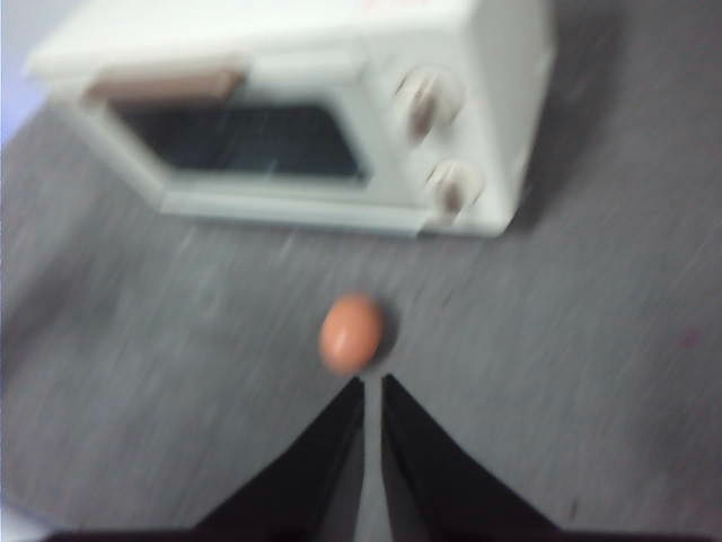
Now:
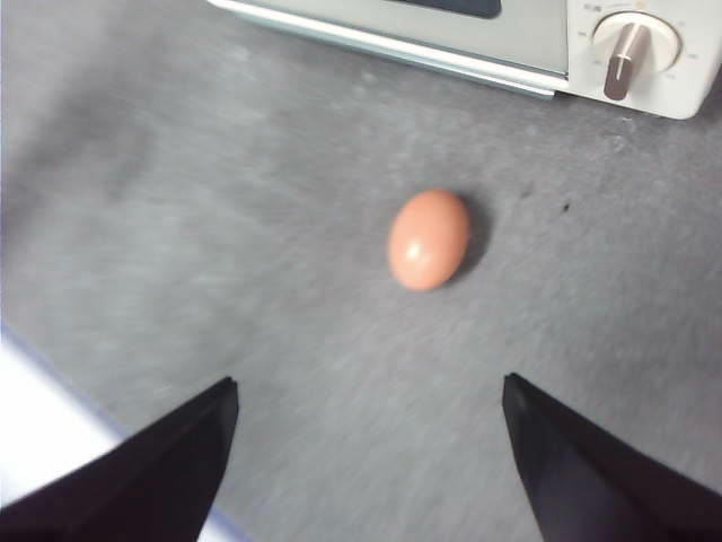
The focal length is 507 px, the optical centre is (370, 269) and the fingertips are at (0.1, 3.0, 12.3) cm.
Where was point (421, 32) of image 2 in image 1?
[319, 207]
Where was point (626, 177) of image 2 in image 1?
[483, 273]
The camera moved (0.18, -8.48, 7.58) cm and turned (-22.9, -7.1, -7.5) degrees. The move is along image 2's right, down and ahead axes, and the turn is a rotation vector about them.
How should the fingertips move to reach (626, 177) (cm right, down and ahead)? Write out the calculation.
In image 1: (483, 273)
Lens distortion: small
Without the rotation = (483, 273) rotated by (22.9, 7.1, 7.5) degrees = (576, 78)
Parallax in y = 78 - 177 = -99 px
Pixels from centre = 78 - 269 = -191 px
Depth = (focal length × move down - pixels from centre × move ahead) / parallax = (507 × (-8.48) - (-191) × 7.58) / (-99) = (-4299.36 - (-1447.78)) / (-99) = -2851.58 / (-99) = 28.8 cm
Right of the camera = (x - centre x) × depth / focal length = (626 - 370) × 28.8 / 507 = 14.5 cm
Down from the camera = (y - centre y) × depth / focal length = (177 - 269) × 28.8 / 507 = -5.2 cm
Offset = (right, down, depth) - fingertips = (14.5, -5.2, 28.8) - (0.1, 3.0, 12.3) = (14.4, -8.2, 16.5) cm
Between the fingers? no
